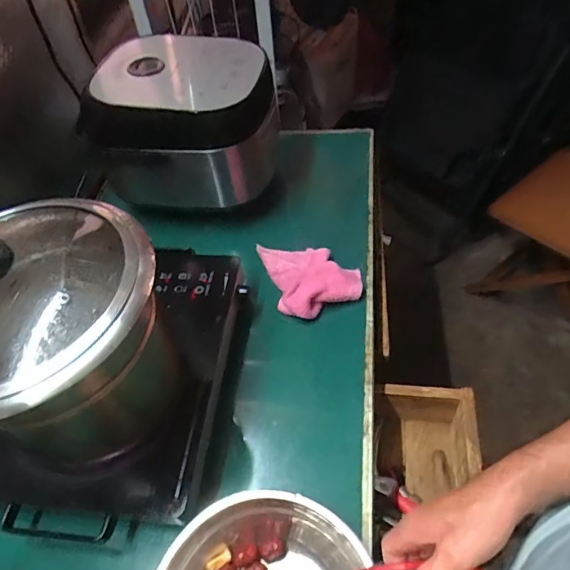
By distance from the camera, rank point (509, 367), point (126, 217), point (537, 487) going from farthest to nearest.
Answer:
point (509, 367)
point (126, 217)
point (537, 487)

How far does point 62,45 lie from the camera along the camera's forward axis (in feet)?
2.709

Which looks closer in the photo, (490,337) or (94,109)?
(94,109)

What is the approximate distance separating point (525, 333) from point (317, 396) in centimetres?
121.5

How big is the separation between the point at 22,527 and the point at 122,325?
1.056 feet

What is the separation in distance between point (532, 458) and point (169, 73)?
1260 mm

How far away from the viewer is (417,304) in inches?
60.79

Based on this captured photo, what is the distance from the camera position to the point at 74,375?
0.395 meters

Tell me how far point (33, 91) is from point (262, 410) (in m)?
0.686

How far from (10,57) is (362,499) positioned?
88.0 centimetres

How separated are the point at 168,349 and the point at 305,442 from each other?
227 millimetres

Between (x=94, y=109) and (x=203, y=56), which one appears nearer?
(x=94, y=109)

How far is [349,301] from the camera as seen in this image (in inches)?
29.42

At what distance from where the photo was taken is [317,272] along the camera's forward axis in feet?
2.493

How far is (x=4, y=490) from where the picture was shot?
0.568 meters

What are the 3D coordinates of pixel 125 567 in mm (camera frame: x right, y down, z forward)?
(-194, 343, 553)

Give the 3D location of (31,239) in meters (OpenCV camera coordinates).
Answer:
(-0.296, -0.053, 0.531)

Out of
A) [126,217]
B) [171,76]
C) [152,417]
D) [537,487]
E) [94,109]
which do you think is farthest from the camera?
[171,76]

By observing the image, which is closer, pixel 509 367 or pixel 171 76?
pixel 171 76

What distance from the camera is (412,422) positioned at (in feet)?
2.573

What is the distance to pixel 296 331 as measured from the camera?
2.388 feet

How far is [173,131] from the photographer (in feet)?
2.497

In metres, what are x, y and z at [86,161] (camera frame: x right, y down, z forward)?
(-0.374, -0.233, 0.854)
